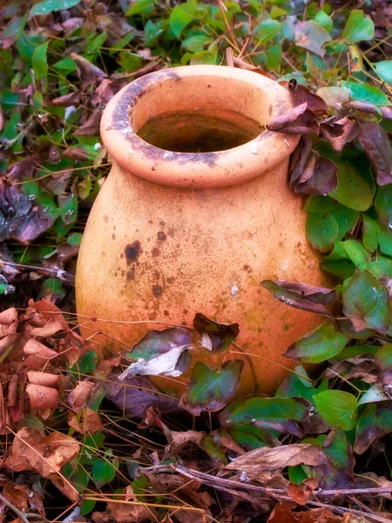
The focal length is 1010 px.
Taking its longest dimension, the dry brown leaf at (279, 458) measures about 8.8 centimeters.
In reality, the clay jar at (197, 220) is 20.6 centimeters wide.
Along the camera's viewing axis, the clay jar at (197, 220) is 93.1 centimeters out.
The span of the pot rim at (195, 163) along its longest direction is 18.0 centimeters.
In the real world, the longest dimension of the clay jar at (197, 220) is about 30.5 centimeters.
